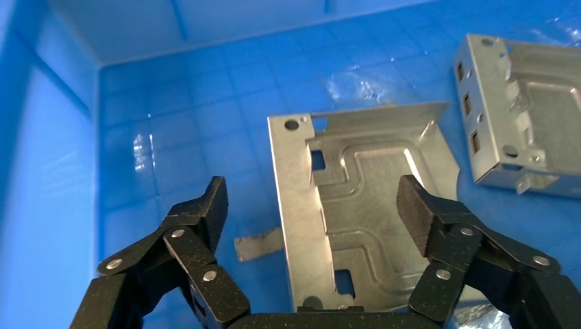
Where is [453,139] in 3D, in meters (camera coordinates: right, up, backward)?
(0.124, 0.022, -0.228)

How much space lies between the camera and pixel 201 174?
21.5cm

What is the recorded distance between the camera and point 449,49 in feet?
0.917

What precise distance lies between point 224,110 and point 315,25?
0.438ft

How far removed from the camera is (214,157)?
222 millimetres

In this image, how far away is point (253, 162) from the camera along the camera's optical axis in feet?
0.722

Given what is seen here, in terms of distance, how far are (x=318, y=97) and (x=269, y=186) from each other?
9.0cm

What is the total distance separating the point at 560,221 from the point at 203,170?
24.9cm

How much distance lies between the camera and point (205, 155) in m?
0.223

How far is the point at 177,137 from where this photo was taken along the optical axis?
0.757 ft

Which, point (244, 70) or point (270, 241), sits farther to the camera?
point (244, 70)

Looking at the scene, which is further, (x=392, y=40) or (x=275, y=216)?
(x=392, y=40)

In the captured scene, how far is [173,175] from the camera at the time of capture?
0.705ft

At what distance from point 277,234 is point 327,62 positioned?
0.164 metres

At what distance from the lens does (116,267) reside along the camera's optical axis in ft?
0.313

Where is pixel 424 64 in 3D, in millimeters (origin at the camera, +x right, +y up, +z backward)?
(121, 94, -269)

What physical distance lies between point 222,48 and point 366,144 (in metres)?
0.166

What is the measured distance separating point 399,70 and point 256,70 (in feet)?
0.417

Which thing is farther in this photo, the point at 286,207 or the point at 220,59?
the point at 220,59

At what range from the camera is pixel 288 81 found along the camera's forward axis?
258 millimetres

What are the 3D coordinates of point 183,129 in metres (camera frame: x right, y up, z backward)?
(-0.085, 0.031, -0.235)
